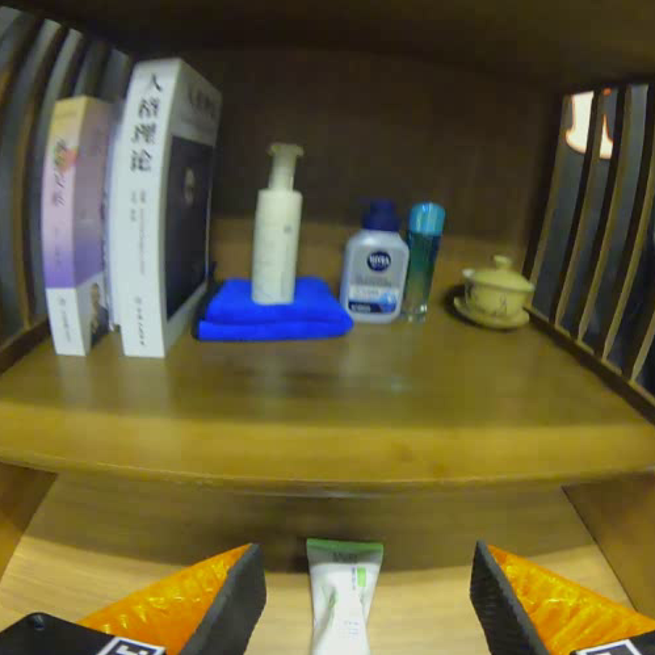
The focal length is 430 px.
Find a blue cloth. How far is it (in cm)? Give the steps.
Location: (239, 318)
Opposite edges: (205, 312), (341, 307)
Span in the image = sqrt((341 - 205)^2 + (312 - 307)^2) = 136 px
Real span ≈ 12.1 cm
Distance from the camera = focal length * real span / span in the image = 430 * 12.1 / 136 = 38.3 cm
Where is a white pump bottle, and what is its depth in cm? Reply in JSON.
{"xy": [280, 200], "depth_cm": 35.8}
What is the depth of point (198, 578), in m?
0.112
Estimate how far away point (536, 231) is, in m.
0.509
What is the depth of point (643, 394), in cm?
32.2
